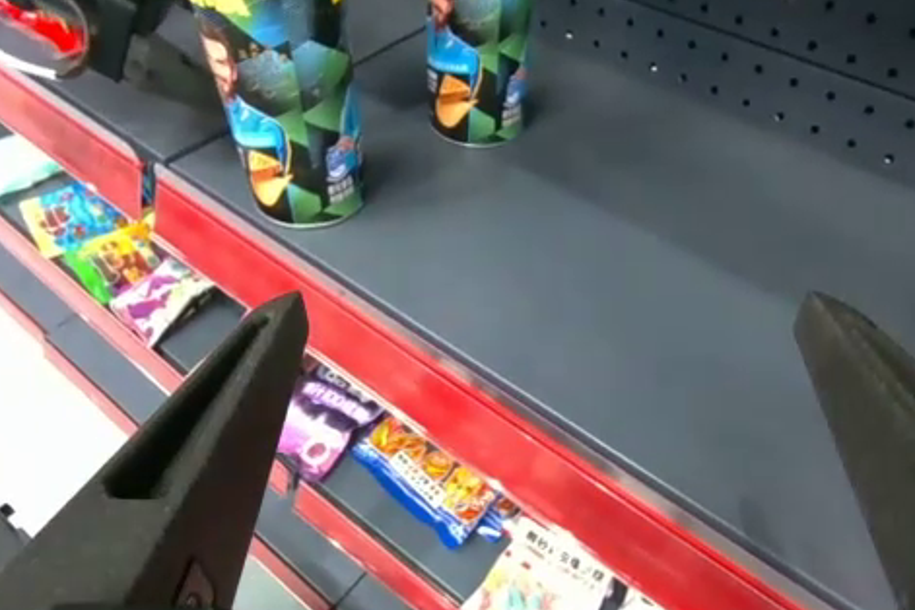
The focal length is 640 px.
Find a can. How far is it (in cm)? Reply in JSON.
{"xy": [494, 90], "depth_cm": 38.4}
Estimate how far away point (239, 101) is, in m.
0.297
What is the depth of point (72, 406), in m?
1.183
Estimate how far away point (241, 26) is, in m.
0.267
